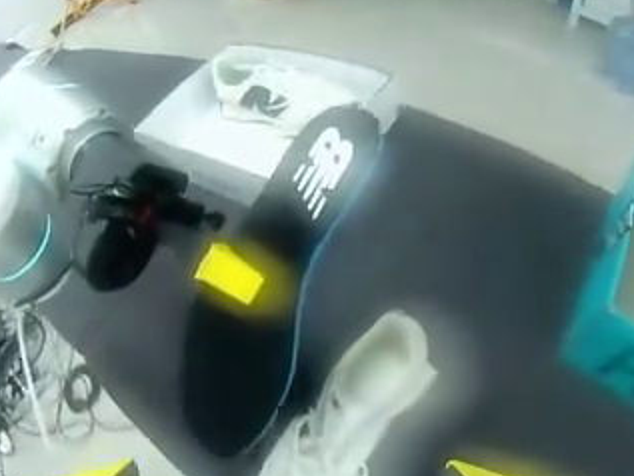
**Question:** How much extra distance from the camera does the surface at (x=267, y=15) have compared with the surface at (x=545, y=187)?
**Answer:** ~2.103 m

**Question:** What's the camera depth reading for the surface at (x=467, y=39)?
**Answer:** ~2.141 m

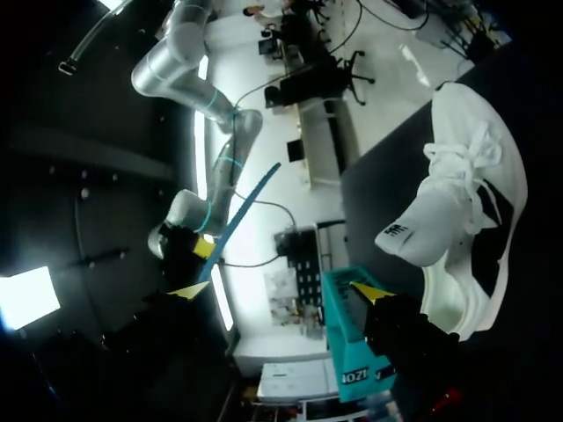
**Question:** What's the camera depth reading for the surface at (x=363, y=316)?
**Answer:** ~0.079 m

